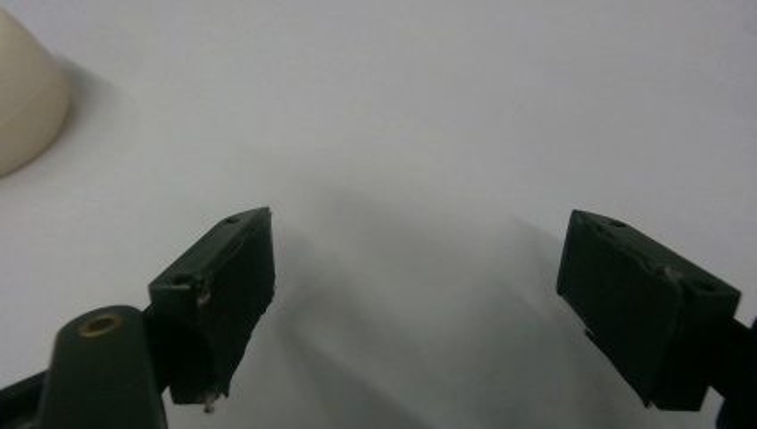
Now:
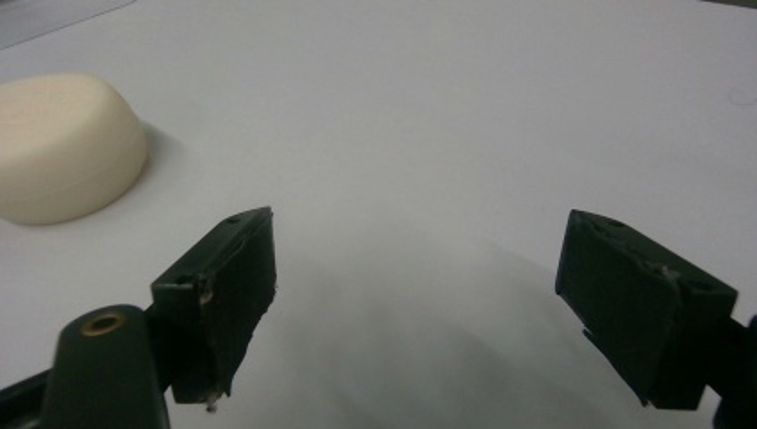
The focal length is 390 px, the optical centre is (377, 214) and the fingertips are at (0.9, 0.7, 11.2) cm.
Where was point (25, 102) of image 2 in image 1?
out of view
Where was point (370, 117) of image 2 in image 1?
[345, 53]
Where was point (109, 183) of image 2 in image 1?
[21, 136]
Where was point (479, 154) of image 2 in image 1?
[471, 99]
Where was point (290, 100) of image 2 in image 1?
[246, 32]
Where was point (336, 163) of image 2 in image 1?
[307, 111]
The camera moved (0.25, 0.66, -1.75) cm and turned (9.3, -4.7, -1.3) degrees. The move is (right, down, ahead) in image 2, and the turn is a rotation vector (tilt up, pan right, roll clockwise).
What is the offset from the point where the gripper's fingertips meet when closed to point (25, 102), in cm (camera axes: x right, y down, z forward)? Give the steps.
Match in image 1: out of view, so can't triangulate
Depth by eye ≈ 15.4 cm
Right of the camera = (x − centre x) × depth / focal length = (25 − 377) × 15.4 / 390 = -13.9 cm
Down from the camera = (y − centre y) × depth / focal length = (102 − 214) × 15.4 / 390 = -4.4 cm
Offset = (right, down, depth) − fingertips = (-13.9, -4.4, 15.4) − (0.9, 0.7, 11.2) = (-14.8, -5.1, 4.2) cm
Between the fingers? no
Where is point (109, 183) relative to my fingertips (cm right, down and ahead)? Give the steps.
Match in image 1: (21, 136)
Lens distortion: small
Corrected for the turn = (21, 136) rotated by (-9.3, 4.7, 1.3) degrees = (83, 196)
Disparity in x = 83 − 109 = -26 px
Pixels from centre = 83 − 377 = -294 px
Depth = (focal length × move right − pixels from centre × move ahead) / disparity = (390 × 0.25 − (-294) × (-1.75)) / (-26) = (97.5 − 514.5) / (-26) = -417 / (-26) = 16.0 cm
Right of the camera = (x − centre x) × depth / focal length = (109 − 377) × 16.0 / 390 = -11.0 cm
Down from the camera = (y − centre y) × depth / focal length = (183 − 214) × 16.0 / 390 = -1.3 cm
Offset = (right, down, depth) − fingertips = (-11.0, -1.3, 16.0) − (0.9, 0.7, 11.2) = (-11.9, -2.0, 4.8) cm
Between the fingers? no
